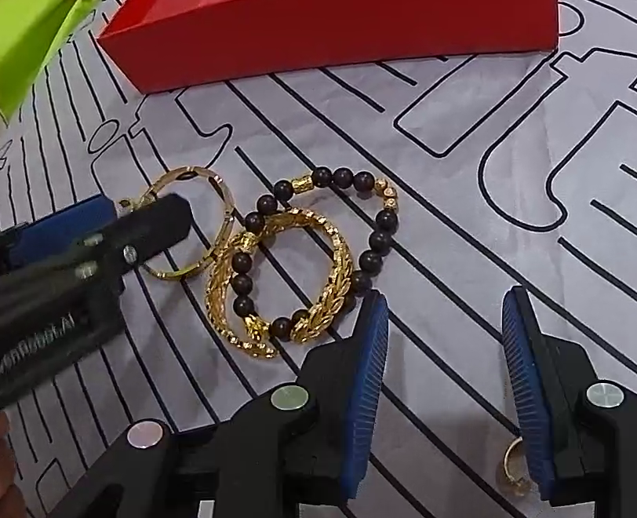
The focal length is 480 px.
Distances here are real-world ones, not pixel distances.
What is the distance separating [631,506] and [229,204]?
18.5 centimetres

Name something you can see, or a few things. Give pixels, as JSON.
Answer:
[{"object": "gold chain bracelet", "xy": [285, 286]}, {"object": "dark-beaded bracelet", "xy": [316, 255]}]

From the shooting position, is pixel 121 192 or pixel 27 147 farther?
pixel 27 147

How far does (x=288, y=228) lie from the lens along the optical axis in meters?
0.191

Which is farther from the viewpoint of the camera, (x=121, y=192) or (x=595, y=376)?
(x=121, y=192)

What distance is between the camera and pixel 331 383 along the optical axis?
0.095 meters

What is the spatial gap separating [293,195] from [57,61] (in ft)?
1.117

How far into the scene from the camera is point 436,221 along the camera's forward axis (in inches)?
6.54

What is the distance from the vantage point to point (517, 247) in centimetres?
15.0

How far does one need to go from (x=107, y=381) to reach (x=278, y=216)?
0.110 meters

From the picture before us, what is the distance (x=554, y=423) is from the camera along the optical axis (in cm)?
7.3

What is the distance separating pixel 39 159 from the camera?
30.6 centimetres

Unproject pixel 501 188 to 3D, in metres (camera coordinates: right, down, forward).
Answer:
(0.064, -0.024, 0.160)

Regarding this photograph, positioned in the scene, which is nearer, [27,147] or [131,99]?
[131,99]

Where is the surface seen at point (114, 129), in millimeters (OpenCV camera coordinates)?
(-130, -73, 277)

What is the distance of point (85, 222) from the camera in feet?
0.676

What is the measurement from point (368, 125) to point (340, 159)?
19 millimetres

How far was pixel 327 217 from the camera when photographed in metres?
0.186
